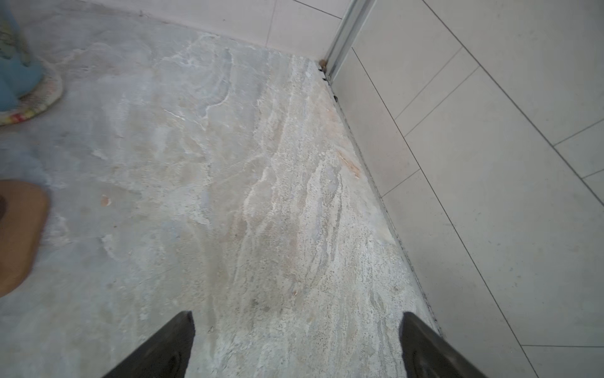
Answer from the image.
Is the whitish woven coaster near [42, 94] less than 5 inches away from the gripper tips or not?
no

